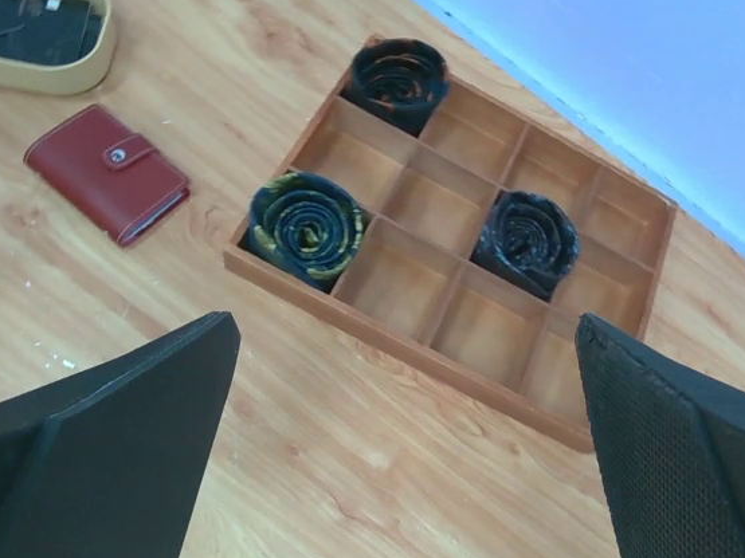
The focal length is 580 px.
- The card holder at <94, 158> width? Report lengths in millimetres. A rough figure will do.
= 76
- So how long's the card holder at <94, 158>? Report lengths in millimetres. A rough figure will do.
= 109
